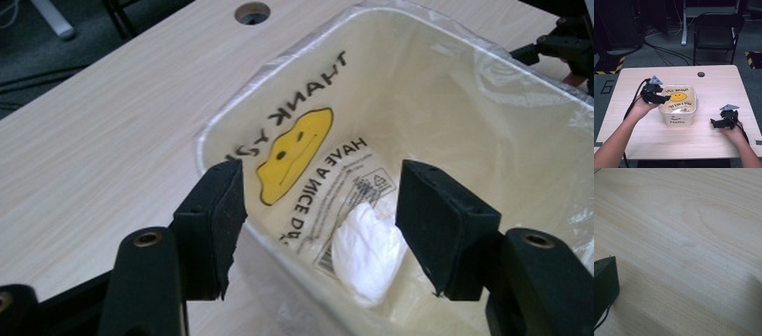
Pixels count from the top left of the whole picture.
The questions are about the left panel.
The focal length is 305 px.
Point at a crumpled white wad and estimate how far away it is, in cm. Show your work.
Pixel: (367, 248)
Opposite edges: (347, 289), (381, 219)
Size in the image = √((381 - 347)² + (289 - 219)²) = 78 px
Real size ≈ 6.7 cm
Depth = focal length × real size / size in the image = 305 × 6.7 / 78 = 26.2 cm
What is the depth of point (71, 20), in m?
1.432
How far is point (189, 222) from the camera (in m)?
0.071
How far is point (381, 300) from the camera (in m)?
0.237
